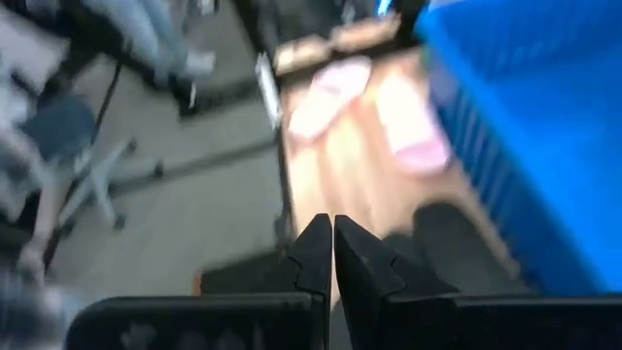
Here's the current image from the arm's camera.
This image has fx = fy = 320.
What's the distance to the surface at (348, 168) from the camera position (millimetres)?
Around 637 mm.
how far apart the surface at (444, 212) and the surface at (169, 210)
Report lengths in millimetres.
Around 1659 mm.
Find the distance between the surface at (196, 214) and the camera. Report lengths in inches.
Around 67.9 in.
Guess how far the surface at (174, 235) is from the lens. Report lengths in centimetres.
Around 167.6 cm.
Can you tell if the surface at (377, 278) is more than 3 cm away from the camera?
Yes.
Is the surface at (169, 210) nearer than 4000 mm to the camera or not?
Yes.
